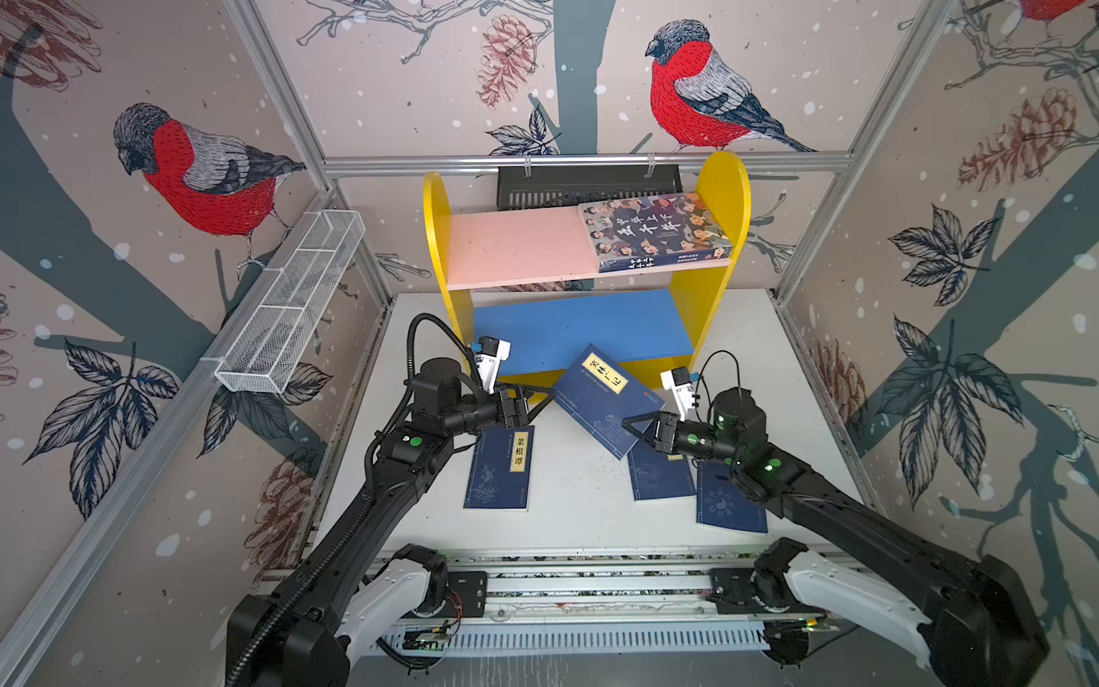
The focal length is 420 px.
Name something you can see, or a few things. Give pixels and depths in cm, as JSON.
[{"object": "colourful portrait cover book", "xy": [663, 230], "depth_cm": 73.4}, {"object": "aluminium rail base", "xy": [582, 600], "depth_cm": 74.4}, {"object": "aluminium horizontal frame bar", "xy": [599, 165], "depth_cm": 95.8}, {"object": "white wire mesh basket", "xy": [267, 351], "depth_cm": 71.5}, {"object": "black mesh tray", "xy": [545, 187], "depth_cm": 96.2}]
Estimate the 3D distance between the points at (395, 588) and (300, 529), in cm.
43.8
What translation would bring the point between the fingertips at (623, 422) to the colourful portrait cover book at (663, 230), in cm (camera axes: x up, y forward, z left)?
34.2, -1.0, -6.8
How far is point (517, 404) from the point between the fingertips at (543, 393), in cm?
10.0
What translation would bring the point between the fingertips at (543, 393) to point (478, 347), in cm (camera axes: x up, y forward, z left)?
8.2, -5.8, 10.4
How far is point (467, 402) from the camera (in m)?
0.646
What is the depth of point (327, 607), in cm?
40.3
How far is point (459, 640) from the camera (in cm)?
70.7
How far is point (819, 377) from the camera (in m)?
1.098
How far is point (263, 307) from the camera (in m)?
0.726
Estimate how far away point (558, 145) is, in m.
0.948
